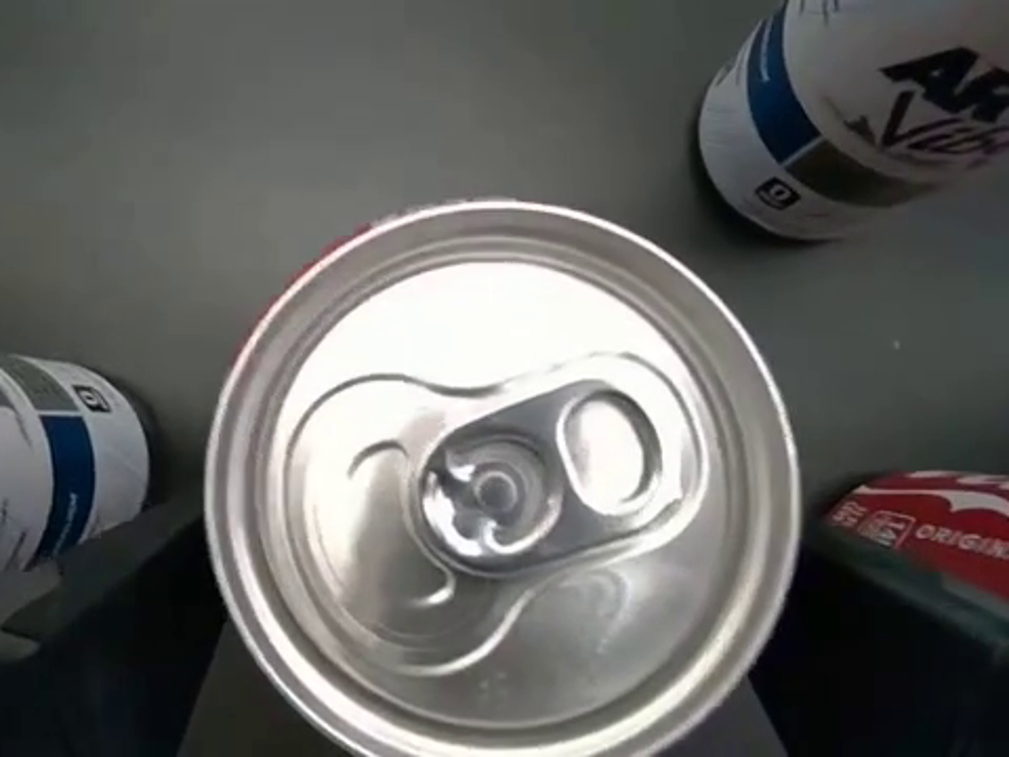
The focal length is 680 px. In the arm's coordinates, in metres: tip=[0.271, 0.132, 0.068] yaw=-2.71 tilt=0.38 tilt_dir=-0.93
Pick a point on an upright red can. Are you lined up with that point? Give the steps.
Upright red can: at (499, 484)
Going straight down, the gripper lands at: (472, 496)
Error right in the picture ≈ 0.002 m
Error up in the picture ≈ 0.008 m
Picture right, in the arm's axes = (cos(yaw), sin(yaw)) = (cos(-2.71), sin(-2.71)) = (-0.908, -0.418)
Picture up, in the arm's axes = (-sin(yaw), cos(yaw)) = (0.418, -0.908)
Move = error right * picture right + error up * picture up = 0.002 * (-0.908, -0.418) + 0.008 * (0.418, -0.908) = (0.002, -0.008) m
Target = tip + move = (0.271, 0.132) + (0.002, -0.008) = (0.273, 0.124) m
Length of the move = sqrt(0.002^2 + (-0.008)^2) = 0.008 m
Lined up (within 0.02 m)? 0.008 < 0.02, so yes
